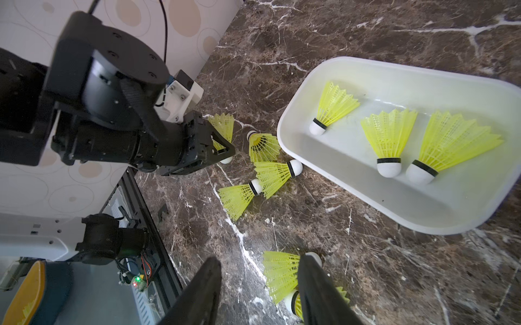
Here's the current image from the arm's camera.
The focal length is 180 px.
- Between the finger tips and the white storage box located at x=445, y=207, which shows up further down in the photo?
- the finger tips
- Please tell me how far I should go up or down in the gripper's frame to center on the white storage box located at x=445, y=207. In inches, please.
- down 2.1 inches
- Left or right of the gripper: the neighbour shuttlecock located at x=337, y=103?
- right
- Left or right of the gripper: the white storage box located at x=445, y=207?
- right
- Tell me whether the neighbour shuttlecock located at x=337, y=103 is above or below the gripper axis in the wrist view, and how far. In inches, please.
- up 1.5 inches
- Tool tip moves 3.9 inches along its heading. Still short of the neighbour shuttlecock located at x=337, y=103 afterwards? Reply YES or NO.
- YES
